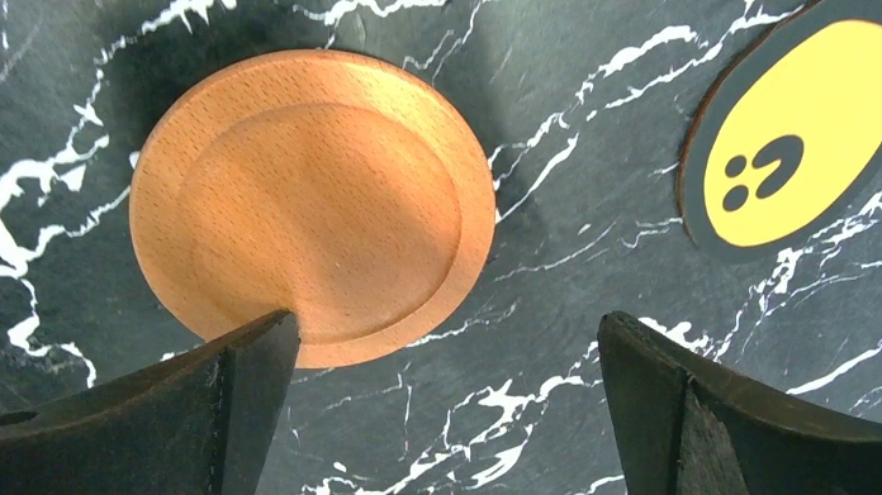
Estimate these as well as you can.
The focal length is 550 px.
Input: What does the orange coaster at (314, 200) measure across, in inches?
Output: roughly 3.4in
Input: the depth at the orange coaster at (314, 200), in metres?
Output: roughly 0.135m
